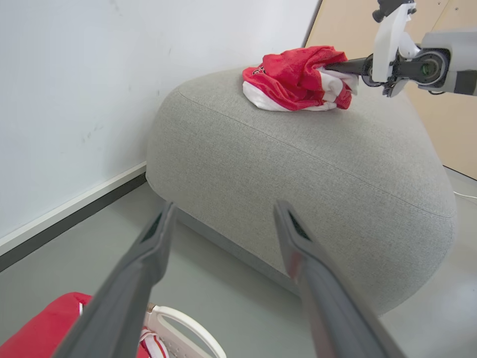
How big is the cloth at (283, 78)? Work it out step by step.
Physical span ≈ 18.8 cm
Opposite edges: (243, 79), (358, 77)
Apparent span = √((358 - 243)² + (79 - 77)²) = 115 px
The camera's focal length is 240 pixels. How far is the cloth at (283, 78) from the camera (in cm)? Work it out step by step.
Depth = focal length · physical span / apparent span = 240 · 18.8 / 115 = 39.2 cm
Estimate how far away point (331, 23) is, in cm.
136.3
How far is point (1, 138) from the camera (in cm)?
35.1
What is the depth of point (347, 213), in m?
0.358
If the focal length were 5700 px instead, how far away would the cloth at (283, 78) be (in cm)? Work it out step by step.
Depth = focal length · physical span / apparent span = 5700 · 18.8 / 115 = 931.8 cm
